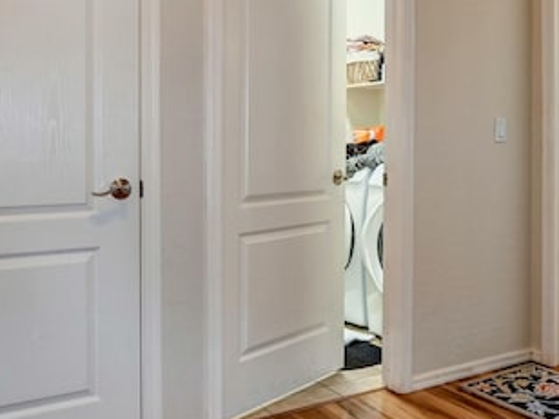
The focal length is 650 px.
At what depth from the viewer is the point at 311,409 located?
8.93 feet

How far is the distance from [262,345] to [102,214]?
91cm

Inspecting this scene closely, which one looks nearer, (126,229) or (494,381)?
(126,229)

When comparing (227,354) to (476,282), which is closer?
(227,354)

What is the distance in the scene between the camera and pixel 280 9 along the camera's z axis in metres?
2.62

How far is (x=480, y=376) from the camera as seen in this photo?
3030mm

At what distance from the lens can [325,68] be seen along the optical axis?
285 cm

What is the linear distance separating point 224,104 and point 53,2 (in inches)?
27.4

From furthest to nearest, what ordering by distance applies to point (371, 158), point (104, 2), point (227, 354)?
point (371, 158), point (227, 354), point (104, 2)

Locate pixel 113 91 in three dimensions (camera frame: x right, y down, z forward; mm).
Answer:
(-535, -386, 2135)

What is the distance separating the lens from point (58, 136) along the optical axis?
209 cm

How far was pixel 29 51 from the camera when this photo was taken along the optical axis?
2016 millimetres

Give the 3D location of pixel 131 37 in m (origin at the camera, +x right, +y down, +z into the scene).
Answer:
(-0.48, -0.57, 2.14)

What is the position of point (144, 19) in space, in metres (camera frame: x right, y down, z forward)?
(-0.45, -0.63, 2.15)

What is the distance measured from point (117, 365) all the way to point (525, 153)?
83.5 inches

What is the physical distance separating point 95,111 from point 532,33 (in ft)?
7.08

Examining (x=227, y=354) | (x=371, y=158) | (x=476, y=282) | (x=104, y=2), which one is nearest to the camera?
(x=104, y=2)

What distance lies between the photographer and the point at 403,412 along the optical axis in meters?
2.65

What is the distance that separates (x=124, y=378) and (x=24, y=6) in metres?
1.22

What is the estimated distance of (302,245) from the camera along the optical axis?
9.32 ft

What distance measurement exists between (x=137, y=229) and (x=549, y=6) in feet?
7.19

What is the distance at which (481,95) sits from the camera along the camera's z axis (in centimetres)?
297

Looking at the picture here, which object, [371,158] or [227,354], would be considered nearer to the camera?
[227,354]
